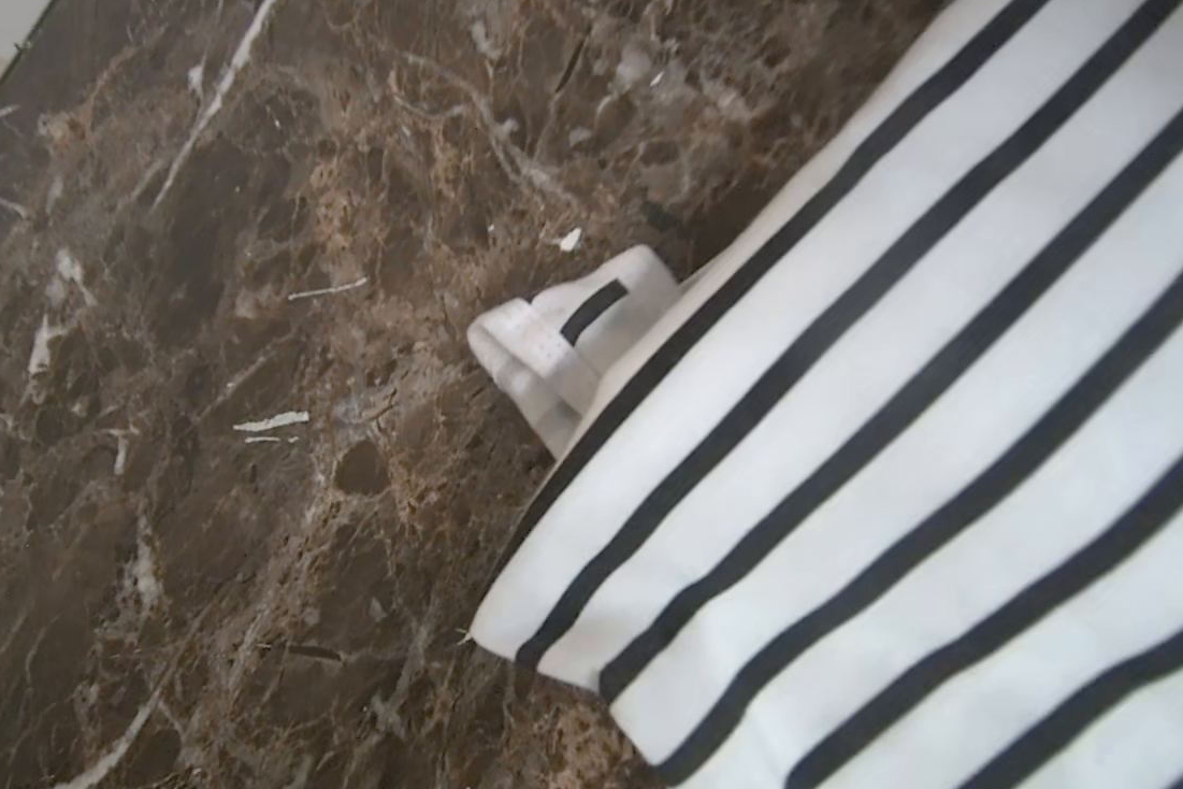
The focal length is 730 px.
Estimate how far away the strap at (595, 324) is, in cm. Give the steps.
Actual span ≈ 5.0 cm
Edges: (508, 396), (665, 267)
Span in pixels = √((665 − 508)² + (396 − 267)²) = 203 px
Distance from the camera = focal length × actual span ÷ span in pixels = 730 × 5.0 ÷ 203 = 18.0 cm
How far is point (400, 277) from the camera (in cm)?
21.8
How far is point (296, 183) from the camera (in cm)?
23.6
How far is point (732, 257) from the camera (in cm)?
14.6
